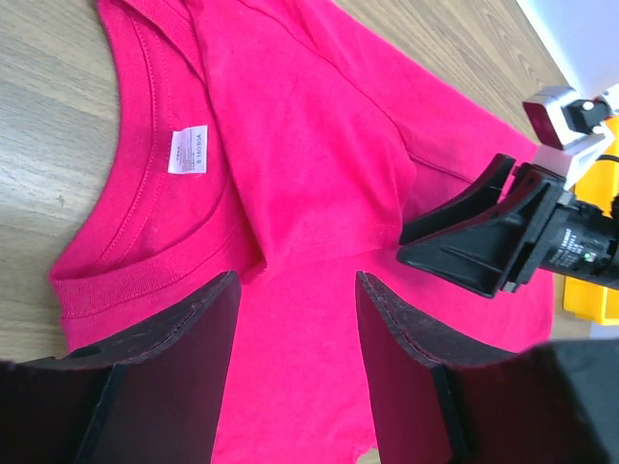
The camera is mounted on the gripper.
<question>Sweeping sideways from the photo's centre, which direction gets you to the ribbed collar before you hit the edge, right or left?</question>
<answer>left</answer>
<question>After a vertical cut through the gripper's center, which piece, left or right, should I keep to get rid of the ribbed collar?</question>
<answer>right</answer>
